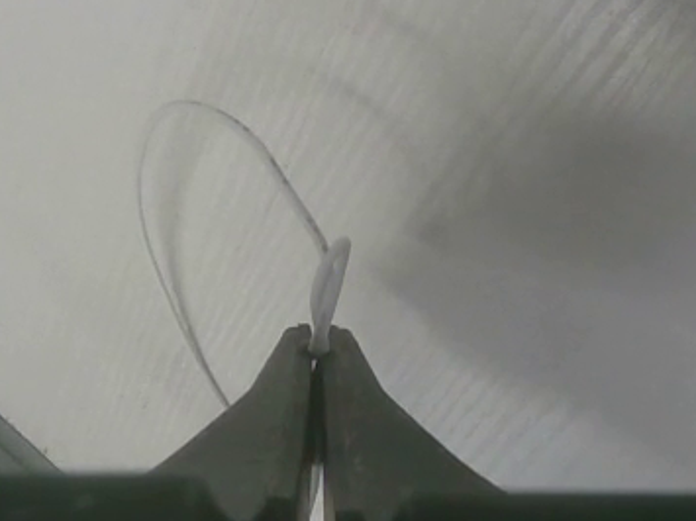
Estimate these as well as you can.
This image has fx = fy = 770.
Give me the depth of point (555, 200). Measure in m. Roughly 0.15 m.
From where the camera stands, is point (377, 73) or point (18, 237) closer? That would be point (377, 73).
Point (434, 308): less than 0.09 m from camera? No
Estimate depth: point (26, 349). Measure in m. It's 0.23 m away.
Is distance camera to point (667, 359) smaller than 0.3 m? Yes
